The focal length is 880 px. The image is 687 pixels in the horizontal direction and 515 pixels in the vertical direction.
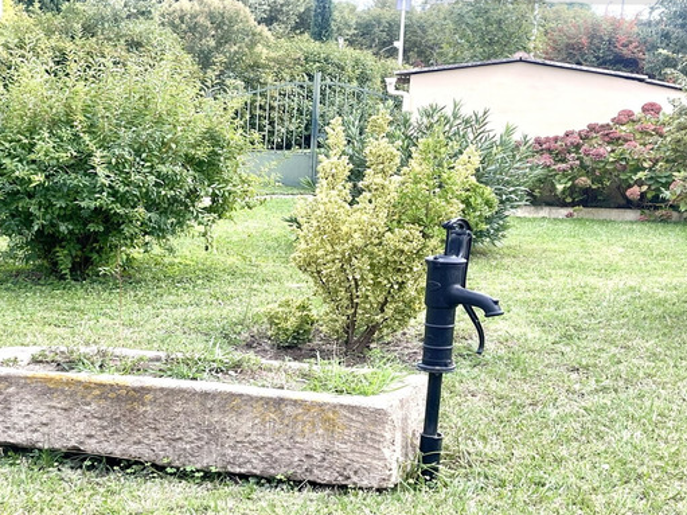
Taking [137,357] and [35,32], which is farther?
[35,32]

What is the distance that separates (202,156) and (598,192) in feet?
33.7

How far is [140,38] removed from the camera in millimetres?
21836

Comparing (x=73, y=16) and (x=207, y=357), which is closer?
(x=207, y=357)

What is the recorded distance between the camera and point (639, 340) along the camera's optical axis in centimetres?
605

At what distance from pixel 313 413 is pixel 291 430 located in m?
0.12

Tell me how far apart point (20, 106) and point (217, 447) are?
4736 mm

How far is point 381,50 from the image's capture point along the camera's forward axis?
4635 cm

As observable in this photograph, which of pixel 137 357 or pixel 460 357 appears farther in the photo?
pixel 460 357

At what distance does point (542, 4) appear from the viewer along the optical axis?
107ft

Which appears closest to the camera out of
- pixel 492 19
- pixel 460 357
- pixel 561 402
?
pixel 561 402

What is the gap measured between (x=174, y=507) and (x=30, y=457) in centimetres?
83

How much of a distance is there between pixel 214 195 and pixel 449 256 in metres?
4.65

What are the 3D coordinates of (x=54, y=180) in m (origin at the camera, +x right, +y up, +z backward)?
(-2.27, 0.60, -7.02)

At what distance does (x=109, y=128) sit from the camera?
7235 millimetres

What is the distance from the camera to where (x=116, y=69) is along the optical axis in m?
7.94

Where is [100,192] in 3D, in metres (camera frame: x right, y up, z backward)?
(-1.93, 0.51, -7.09)

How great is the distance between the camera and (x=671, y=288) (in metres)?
8.27

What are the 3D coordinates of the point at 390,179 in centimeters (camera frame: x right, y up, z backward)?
(29, 47, -534)

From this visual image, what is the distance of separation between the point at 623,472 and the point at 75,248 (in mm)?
5256

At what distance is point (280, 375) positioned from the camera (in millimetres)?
3799

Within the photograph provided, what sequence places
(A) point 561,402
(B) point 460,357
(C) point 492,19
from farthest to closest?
(C) point 492,19, (B) point 460,357, (A) point 561,402

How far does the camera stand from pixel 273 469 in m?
3.43
